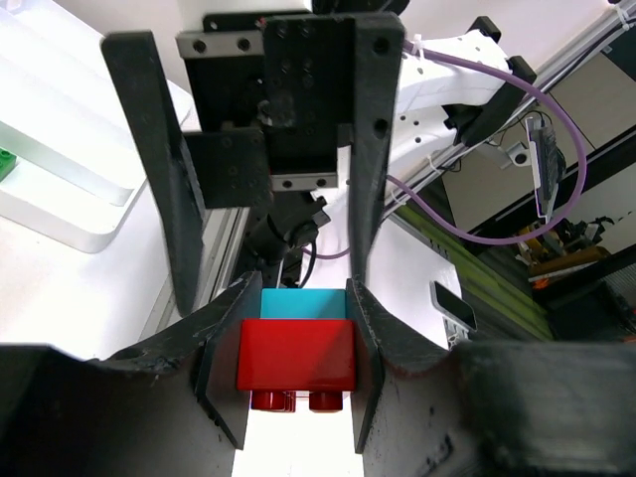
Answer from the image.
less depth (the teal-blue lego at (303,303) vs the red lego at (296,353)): The red lego.
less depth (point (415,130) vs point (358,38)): Point (358,38).
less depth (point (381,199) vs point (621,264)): Point (381,199).
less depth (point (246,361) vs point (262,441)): Point (246,361).
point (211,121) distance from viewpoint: 203 millimetres.
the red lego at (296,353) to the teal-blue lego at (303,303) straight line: 37 millimetres.
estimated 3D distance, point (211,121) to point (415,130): 330 millimetres.
